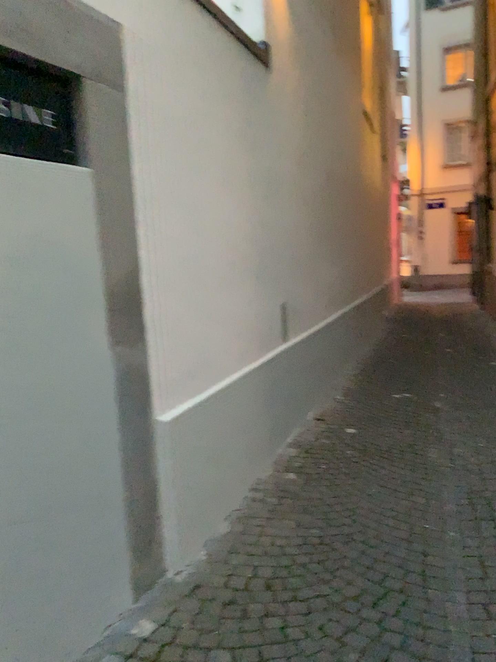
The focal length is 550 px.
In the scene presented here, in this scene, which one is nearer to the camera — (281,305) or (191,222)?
(191,222)

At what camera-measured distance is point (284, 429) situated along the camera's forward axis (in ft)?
12.8

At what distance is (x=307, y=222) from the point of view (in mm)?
4816

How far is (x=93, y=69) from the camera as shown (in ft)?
6.15

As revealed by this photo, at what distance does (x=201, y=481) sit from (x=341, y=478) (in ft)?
3.26

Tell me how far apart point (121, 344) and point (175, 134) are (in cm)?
101

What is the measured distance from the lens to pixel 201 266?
2.68 m

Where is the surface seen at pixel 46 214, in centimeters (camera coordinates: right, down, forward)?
(-61, -33, 167)

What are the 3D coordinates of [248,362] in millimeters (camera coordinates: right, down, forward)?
(7, 230, 3295)

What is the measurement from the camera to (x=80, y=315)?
5.99ft

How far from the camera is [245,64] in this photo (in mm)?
3357

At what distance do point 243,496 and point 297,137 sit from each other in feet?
9.62

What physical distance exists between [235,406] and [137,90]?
1668mm

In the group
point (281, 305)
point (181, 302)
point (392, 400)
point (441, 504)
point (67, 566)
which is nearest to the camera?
point (67, 566)

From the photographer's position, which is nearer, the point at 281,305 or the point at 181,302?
the point at 181,302

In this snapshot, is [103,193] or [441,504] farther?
[441,504]

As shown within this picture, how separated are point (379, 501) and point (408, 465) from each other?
60cm

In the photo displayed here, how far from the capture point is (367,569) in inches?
89.2

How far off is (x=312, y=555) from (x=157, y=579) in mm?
663

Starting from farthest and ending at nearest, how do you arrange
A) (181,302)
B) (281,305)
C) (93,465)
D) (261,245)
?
1. (281,305)
2. (261,245)
3. (181,302)
4. (93,465)

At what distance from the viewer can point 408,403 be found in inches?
185

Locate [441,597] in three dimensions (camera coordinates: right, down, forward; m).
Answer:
(0.74, 1.04, 2.08)

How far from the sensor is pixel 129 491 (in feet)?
6.79
